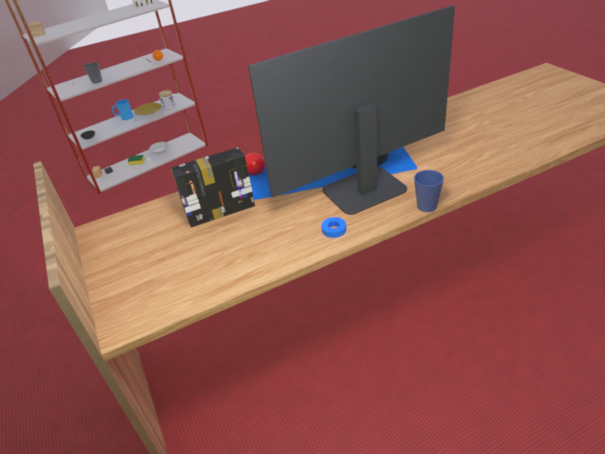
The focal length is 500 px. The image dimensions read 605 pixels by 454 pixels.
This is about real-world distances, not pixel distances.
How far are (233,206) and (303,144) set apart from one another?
0.31 meters

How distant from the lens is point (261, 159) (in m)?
1.61

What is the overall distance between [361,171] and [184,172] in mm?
499

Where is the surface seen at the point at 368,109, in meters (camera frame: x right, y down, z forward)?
(0.176, -0.313, 1.321)

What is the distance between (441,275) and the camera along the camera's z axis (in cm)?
209.7

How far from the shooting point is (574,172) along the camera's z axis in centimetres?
255.5

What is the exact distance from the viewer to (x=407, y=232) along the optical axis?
2.33 meters

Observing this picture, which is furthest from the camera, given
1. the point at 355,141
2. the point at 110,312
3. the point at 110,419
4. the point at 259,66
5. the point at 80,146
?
the point at 80,146

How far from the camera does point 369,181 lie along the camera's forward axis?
1.46 m

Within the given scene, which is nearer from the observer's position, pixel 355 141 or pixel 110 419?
pixel 355 141

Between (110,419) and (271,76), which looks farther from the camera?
(110,419)

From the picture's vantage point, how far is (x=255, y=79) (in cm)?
115.2

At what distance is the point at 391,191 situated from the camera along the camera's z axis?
58.39 inches

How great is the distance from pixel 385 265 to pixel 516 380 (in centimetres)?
70.9

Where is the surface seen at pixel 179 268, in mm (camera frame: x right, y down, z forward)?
(-330, 113, 1330)

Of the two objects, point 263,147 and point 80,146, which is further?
point 80,146

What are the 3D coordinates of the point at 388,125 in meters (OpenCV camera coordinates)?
(0.246, -0.289, 1.420)

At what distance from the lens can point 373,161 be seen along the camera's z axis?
1.43m

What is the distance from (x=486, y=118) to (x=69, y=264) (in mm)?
1440

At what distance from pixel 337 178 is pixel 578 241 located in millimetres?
1257

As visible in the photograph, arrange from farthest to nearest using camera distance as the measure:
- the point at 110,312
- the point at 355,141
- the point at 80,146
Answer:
the point at 80,146, the point at 355,141, the point at 110,312

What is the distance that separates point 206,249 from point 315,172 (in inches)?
14.67

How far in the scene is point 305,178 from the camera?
1.38 meters
